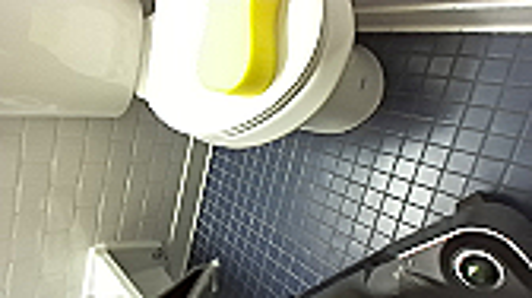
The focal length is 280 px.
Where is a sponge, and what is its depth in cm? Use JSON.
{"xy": [239, 42], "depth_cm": 39.5}
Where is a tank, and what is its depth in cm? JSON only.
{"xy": [64, 55], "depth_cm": 62.6}
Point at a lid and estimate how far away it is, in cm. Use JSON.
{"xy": [182, 49], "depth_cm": 59.2}
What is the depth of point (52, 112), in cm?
69.7
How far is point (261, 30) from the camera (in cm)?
39.5
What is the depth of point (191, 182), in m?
1.198
